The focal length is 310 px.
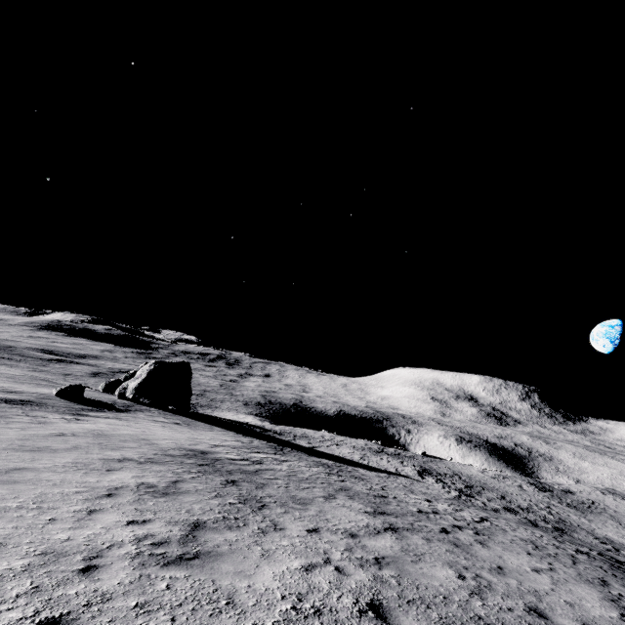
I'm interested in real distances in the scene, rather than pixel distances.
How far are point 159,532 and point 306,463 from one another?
17.4 m

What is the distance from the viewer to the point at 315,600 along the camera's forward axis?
4.63 meters

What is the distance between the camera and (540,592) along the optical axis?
24.7 feet

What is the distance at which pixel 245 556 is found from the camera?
18.7ft

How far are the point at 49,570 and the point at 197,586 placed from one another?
1897 millimetres

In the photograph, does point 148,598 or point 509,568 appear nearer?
point 148,598

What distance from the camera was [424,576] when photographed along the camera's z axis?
21.4 ft

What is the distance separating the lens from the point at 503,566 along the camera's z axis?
29.2 feet

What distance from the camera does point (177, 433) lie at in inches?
869

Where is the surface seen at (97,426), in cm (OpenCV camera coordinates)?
(-1219, 644, 1769)

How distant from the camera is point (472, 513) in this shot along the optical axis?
1888 centimetres

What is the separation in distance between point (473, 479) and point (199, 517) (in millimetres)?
44615

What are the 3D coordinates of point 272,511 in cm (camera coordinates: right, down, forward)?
(-116, 581, 914)

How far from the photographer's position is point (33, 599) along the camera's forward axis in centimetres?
344

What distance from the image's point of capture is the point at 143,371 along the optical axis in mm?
38094

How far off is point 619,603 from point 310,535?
8588mm

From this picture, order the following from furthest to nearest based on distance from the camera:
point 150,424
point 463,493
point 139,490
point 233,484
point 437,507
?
point 463,493 → point 150,424 → point 437,507 → point 233,484 → point 139,490

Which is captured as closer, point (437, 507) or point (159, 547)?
point (159, 547)

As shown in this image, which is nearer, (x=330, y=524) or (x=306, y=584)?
(x=306, y=584)

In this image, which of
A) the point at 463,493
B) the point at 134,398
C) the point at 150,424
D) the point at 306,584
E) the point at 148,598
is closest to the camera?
the point at 148,598

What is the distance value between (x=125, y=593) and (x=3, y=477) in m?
6.52

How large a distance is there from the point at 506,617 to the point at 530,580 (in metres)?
3.88

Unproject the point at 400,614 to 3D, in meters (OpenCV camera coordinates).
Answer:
(1.33, 4.56, 4.72)
